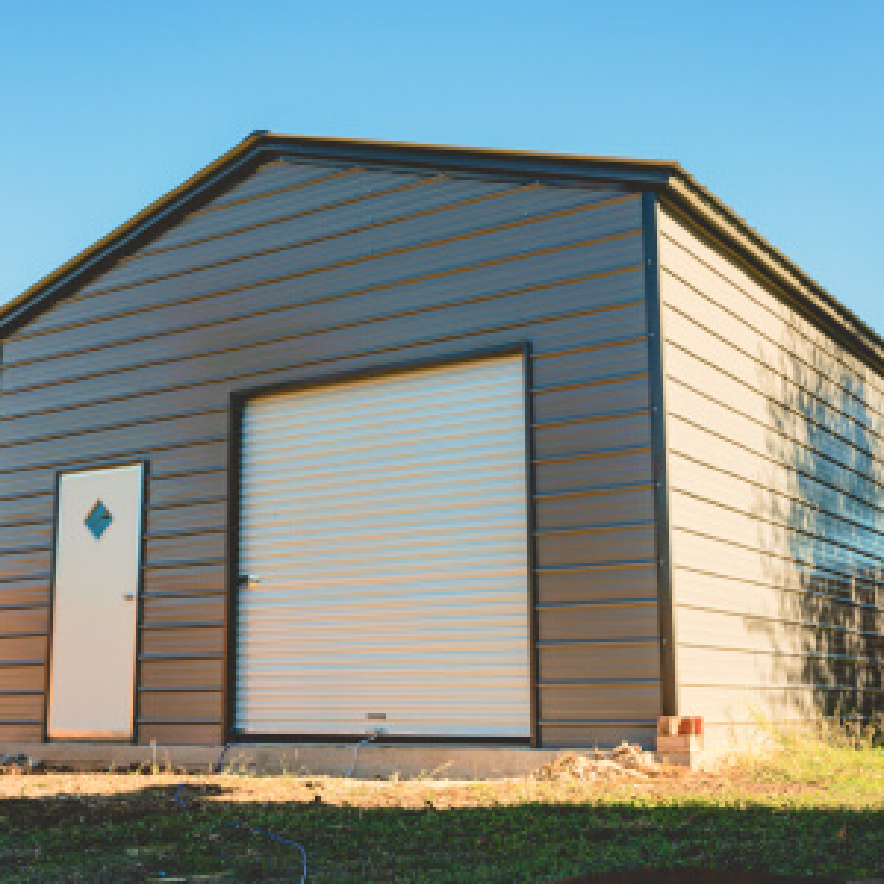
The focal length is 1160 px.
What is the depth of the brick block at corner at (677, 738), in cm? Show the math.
Opposite edges: (656, 735), (704, 735)
Physical size: about 29.1 cm
Size in the image = 704 - 656 = 48 px
Depth = focal length * physical size / size in the image = 1160 * 29.1 / 48 = 703.2 cm
